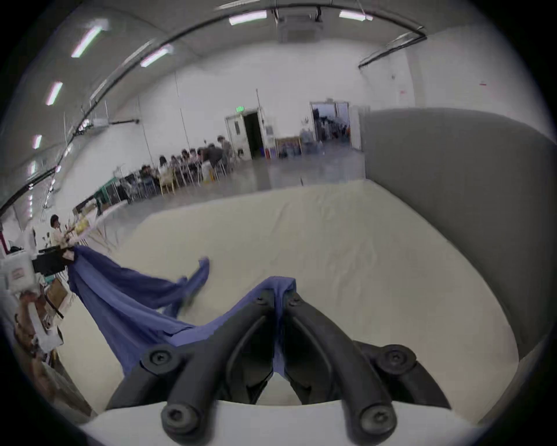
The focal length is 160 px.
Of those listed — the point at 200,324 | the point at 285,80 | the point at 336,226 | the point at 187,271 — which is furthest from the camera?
the point at 285,80

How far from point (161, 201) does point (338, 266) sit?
491.8 centimetres

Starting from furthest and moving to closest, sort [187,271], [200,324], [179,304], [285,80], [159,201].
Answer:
1. [285,80]
2. [159,201]
3. [187,271]
4. [179,304]
5. [200,324]

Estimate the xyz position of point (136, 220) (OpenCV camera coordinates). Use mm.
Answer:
(-3416, -68, 3025)

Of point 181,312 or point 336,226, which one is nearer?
point 181,312

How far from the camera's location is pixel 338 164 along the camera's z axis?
4114 mm

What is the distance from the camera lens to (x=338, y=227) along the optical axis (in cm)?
65.4

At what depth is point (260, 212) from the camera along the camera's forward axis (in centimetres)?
89.7

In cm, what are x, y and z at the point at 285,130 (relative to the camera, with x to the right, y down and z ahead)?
(31.4, -381.1, 612.3)

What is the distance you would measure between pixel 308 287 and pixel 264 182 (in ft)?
10.63

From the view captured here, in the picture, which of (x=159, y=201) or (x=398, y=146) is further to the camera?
(x=159, y=201)

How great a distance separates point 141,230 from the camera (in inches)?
40.00

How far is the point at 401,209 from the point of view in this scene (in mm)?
679

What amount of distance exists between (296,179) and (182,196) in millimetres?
2944

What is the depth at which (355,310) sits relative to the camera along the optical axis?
0.34 meters

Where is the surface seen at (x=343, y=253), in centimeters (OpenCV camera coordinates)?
(22.1, 10.0, 52.5)

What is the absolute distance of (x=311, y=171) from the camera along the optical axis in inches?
147.81

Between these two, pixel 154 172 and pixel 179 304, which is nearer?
pixel 179 304

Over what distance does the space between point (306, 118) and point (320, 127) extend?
0.90m

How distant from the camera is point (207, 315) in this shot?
0.39 m

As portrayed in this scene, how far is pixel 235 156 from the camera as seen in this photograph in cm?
638.3

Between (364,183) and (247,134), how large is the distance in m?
6.59

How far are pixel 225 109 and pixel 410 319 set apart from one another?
767.2 cm
